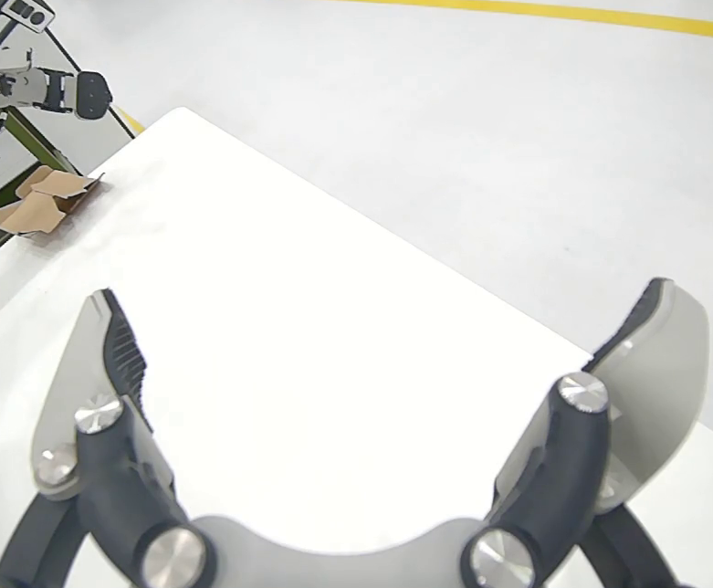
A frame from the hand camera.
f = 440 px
Quick one: the surface at x=97, y=390 or the surface at x=303, y=99, which is farther out from the camera?
Answer: The surface at x=303, y=99.
Quick one: the surface at x=187, y=179 or the surface at x=66, y=467, which is farther out from the camera?
Answer: The surface at x=187, y=179.
Quick one: the surface at x=567, y=426 or the surface at x=397, y=352, which is farther out from the camera?
Answer: The surface at x=397, y=352.
What's the z-distance of the surface at x=100, y=383 from the camera, in inches?
Answer: 3.4 in.
Please estimate how far the surface at x=66, y=467 lies from the surface at x=303, y=99. Answer in inches.
Answer: 76.8 in.
Determine the distance from the surface at x=397, y=352 to the surface at x=567, y=426. Answer in inches.
Answer: 11.5 in.
